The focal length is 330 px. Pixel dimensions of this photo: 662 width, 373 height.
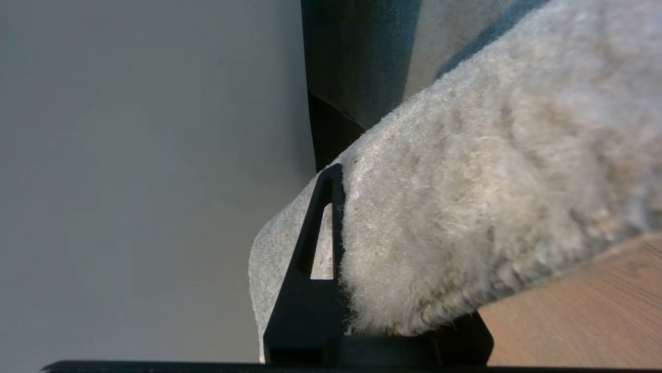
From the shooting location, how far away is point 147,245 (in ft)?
0.804

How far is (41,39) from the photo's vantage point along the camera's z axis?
15.1cm

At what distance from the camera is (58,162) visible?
7.09 inches

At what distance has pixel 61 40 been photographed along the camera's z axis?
0.156 metres

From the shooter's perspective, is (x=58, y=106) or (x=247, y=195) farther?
(x=247, y=195)

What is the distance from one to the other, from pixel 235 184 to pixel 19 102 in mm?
140

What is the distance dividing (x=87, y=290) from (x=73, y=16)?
17.9 cm

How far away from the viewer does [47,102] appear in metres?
0.164

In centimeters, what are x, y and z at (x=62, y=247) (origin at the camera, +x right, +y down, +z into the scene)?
(-16.9, 3.7, 20.4)

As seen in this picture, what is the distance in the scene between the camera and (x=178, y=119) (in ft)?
0.701

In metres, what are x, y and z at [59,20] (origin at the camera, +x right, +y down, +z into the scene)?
(-0.127, -0.078, 0.152)

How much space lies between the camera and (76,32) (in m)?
0.158

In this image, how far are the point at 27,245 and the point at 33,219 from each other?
1.8 centimetres

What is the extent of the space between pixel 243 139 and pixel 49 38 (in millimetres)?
126

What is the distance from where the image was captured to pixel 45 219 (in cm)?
19.0

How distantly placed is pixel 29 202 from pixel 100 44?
0.096 meters

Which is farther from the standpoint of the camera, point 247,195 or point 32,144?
point 247,195

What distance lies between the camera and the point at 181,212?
250mm

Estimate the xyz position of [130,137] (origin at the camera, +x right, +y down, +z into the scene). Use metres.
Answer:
(-0.122, -0.031, 0.198)

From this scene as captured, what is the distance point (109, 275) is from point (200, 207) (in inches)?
3.07
